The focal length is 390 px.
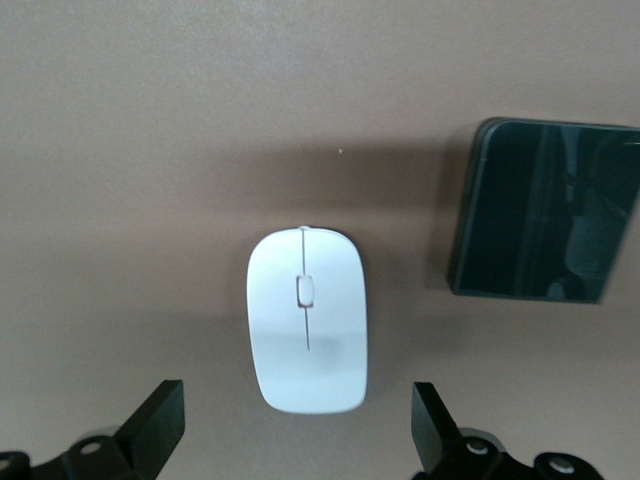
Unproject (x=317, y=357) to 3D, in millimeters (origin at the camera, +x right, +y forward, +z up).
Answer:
(-3, 205, -60)

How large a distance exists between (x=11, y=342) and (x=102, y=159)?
129mm

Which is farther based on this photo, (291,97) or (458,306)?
(458,306)

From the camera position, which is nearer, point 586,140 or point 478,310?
point 586,140

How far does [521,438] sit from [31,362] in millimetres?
300

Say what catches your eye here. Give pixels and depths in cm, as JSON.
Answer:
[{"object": "black phone", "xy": [544, 210], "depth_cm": 17.2}, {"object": "white mouse", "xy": [306, 320], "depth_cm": 19.6}]

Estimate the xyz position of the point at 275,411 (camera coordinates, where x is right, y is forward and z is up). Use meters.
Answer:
(-0.029, 0.237, -0.102)

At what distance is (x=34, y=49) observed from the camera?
0.538 feet

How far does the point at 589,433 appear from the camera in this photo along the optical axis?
0.236m

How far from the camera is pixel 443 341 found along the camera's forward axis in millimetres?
214

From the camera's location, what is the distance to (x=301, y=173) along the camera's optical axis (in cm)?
18.1

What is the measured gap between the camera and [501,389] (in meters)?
0.225

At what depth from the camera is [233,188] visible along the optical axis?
185mm

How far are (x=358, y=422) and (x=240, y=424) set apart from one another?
74 millimetres

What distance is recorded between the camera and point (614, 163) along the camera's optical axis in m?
0.165

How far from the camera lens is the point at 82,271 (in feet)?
0.667

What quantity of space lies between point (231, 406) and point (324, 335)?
86 millimetres
